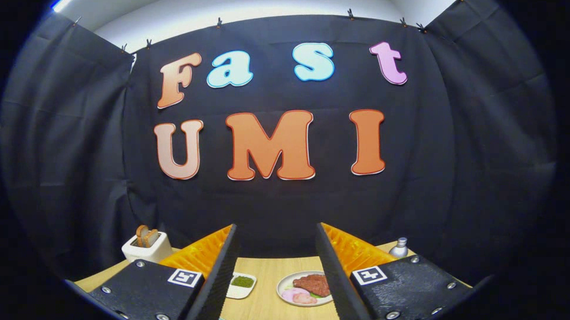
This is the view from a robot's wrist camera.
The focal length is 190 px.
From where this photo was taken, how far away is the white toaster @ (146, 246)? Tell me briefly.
Somewhere near 44.5 cm.
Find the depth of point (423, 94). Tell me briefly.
Somewhere near 71.1 cm.
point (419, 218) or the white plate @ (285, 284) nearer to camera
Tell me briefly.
the white plate @ (285, 284)
